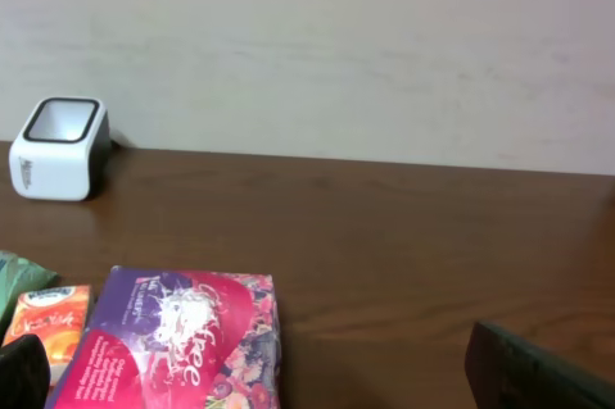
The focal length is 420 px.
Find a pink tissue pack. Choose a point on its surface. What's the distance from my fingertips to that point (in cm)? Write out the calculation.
Where the fingertips would meet: at (247, 367), depth ≈ 9.5 cm
Pink tissue pack: at (173, 363), depth ≈ 22.2 cm
Ahead = object depth - fingertip depth = 22.2 - 9.5 = 12.7 cm
Right of the fingertips ≈ -3.9 cm
Down from the fingertips ≈ 4.5 cm
Total distance = √(ahead² + right² + down²) = √(12.7² + (-3.9)² + 4.5²) = 14.0 cm
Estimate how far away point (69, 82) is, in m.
0.547
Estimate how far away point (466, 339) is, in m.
0.327
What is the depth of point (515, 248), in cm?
43.8
